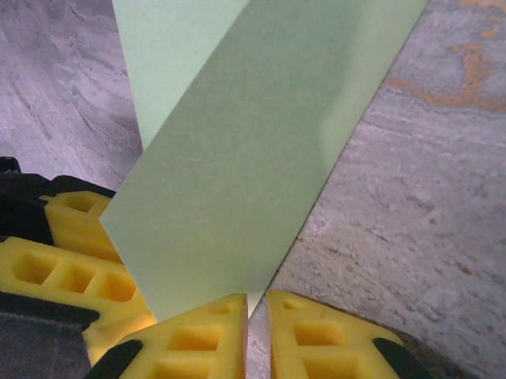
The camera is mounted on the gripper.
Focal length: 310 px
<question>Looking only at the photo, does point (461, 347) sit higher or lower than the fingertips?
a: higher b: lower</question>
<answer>b</answer>
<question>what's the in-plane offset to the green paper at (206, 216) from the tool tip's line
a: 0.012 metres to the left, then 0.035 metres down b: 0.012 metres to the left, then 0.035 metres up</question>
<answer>b</answer>
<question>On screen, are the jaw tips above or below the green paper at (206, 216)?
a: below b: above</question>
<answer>a</answer>
